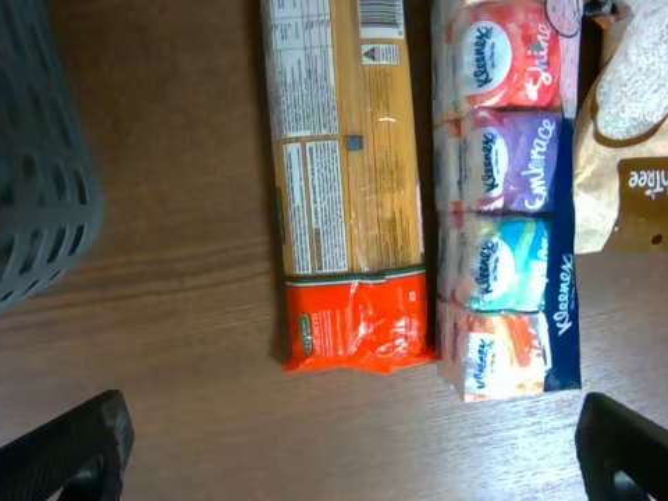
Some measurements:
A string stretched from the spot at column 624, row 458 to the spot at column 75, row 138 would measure 0.277 m.
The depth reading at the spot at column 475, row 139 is 0.238 m.
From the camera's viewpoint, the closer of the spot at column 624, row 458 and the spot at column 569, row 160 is the spot at column 624, row 458.
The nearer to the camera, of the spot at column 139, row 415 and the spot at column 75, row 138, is the spot at column 75, row 138.
